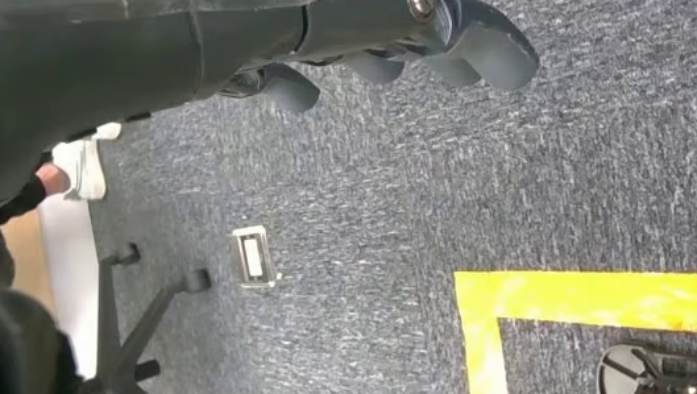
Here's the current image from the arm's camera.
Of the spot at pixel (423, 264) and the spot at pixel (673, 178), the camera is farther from the spot at pixel (423, 264).
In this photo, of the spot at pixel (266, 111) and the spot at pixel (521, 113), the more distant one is the spot at pixel (266, 111).
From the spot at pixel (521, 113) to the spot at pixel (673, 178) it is 16 centimeters.
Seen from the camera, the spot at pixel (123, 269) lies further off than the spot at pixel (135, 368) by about 16 centimeters.
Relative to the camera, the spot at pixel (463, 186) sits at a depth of 65 centimeters.
